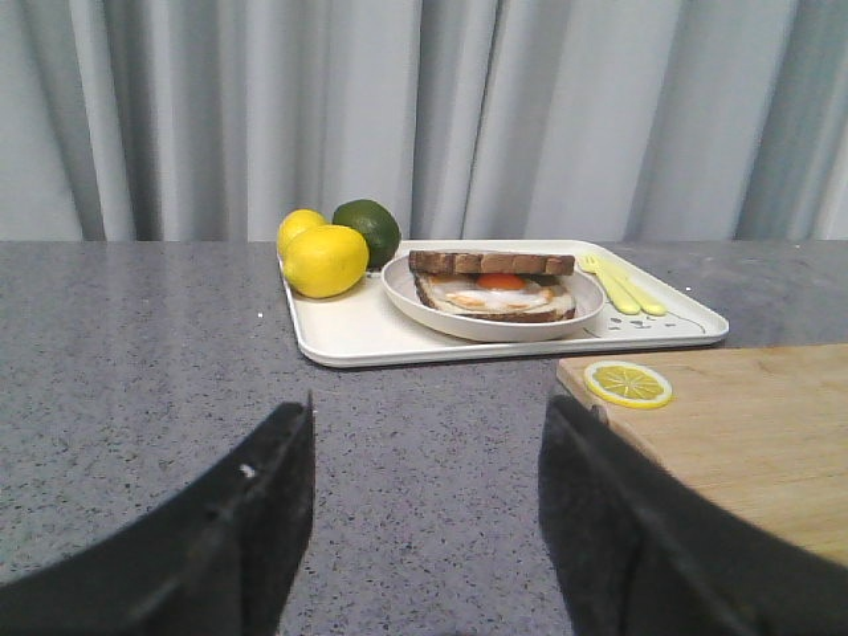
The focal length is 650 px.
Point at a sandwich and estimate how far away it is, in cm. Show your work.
Pixel: (486, 285)
Edge pixels: (414, 285), (567, 288)
Span in the image = sqrt((567 - 414)^2 + (288 - 285)^2) = 153 px
True span: about 13.9 cm
Depth = focal length * true span / span in the image = 650 * 13.9 / 153 = 59.1 cm
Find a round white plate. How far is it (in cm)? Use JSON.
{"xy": [484, 331], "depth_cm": 49.7}
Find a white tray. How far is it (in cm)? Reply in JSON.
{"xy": [354, 327], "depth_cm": 53.2}
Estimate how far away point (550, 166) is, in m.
0.85
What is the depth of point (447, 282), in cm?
55.8
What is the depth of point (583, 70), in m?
0.80
